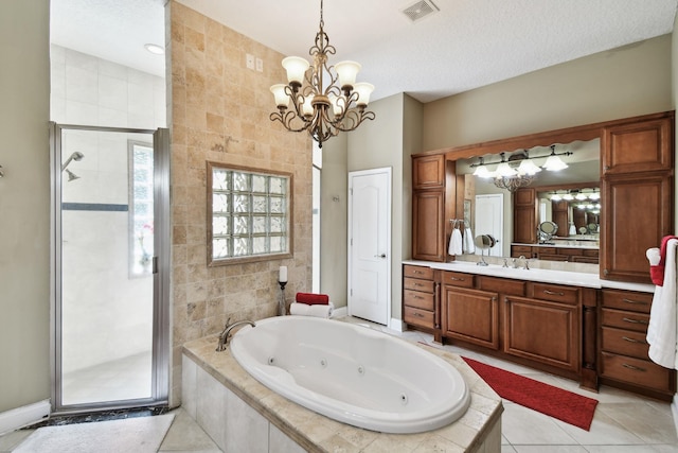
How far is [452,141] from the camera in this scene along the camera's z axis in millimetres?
3867

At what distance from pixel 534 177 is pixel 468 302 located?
157 cm

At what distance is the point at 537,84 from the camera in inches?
127

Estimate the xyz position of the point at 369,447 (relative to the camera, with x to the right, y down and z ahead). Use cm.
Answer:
(12, 89, 121)

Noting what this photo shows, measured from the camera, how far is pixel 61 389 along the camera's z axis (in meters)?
2.10

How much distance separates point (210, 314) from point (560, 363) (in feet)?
9.88

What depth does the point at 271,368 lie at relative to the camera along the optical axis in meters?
1.77

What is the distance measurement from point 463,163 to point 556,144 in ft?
3.20

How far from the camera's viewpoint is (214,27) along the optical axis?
2.42 metres

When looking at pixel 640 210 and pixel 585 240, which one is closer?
pixel 640 210

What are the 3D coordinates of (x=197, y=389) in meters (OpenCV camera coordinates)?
(-0.96, 1.10, 2.04)

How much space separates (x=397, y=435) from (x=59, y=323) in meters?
2.37

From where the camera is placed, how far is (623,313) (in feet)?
7.75

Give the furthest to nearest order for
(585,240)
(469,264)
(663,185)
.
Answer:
(469,264) → (585,240) → (663,185)

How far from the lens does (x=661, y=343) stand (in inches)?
73.7

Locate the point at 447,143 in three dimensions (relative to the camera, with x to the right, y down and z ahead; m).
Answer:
(1.41, -1.07, 3.92)

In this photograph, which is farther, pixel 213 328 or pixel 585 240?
pixel 585 240

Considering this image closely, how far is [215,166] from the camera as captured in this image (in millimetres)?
2414

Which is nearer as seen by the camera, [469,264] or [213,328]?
[213,328]

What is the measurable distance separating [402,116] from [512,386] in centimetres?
309

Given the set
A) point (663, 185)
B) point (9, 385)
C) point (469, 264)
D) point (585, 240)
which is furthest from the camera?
point (469, 264)

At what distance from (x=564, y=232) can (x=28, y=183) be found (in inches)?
180

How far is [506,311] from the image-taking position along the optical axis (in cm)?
294
